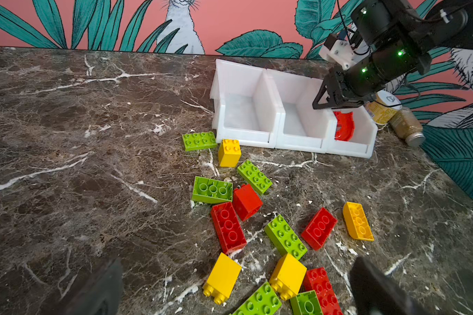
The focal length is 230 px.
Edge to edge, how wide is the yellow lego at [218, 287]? Approximately 1.3 inches.
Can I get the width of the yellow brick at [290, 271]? Approximately 1.5 inches.
